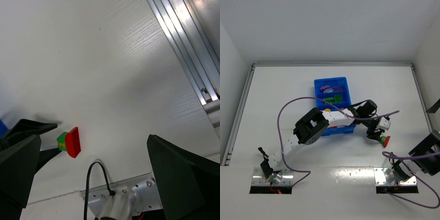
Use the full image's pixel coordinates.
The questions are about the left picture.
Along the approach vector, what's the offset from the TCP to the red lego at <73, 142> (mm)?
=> 126 millimeters
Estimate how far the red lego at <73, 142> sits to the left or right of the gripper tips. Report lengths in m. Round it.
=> left by 0.05 meters
